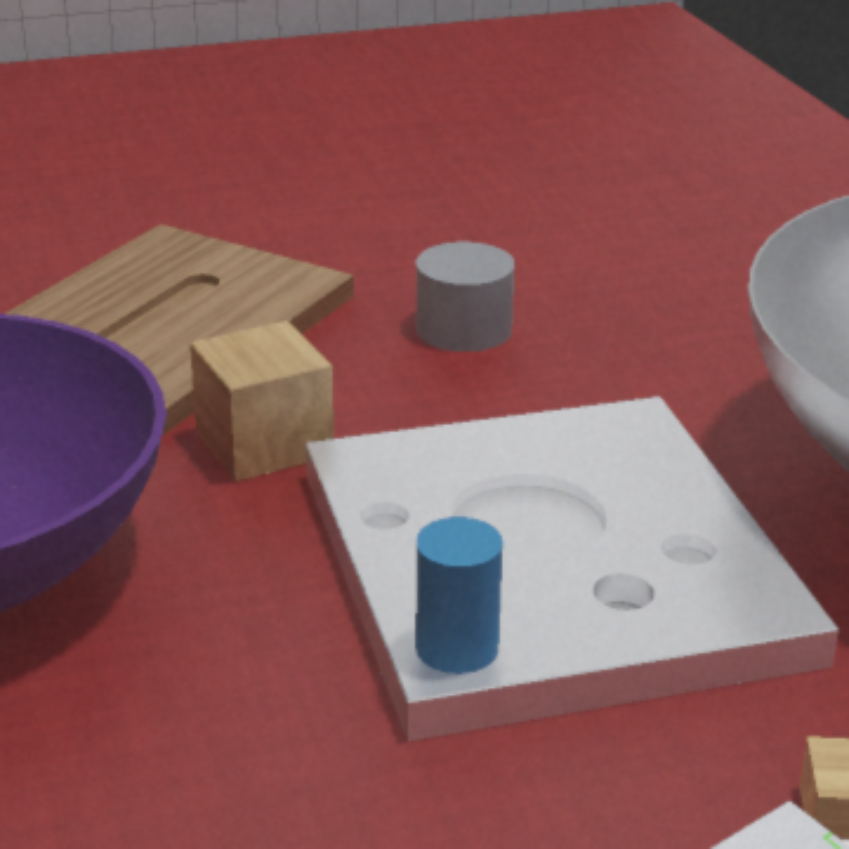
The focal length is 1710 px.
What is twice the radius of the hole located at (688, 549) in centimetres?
1.6

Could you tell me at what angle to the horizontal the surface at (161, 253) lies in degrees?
0

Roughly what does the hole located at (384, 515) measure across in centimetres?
1.4

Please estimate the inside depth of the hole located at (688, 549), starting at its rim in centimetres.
0.5

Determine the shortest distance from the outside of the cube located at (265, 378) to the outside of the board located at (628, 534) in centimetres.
0.7

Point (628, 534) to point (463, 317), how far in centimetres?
14.3

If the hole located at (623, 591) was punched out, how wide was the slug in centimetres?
1.7

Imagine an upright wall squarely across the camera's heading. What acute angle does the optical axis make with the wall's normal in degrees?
31

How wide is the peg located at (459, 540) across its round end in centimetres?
2.2

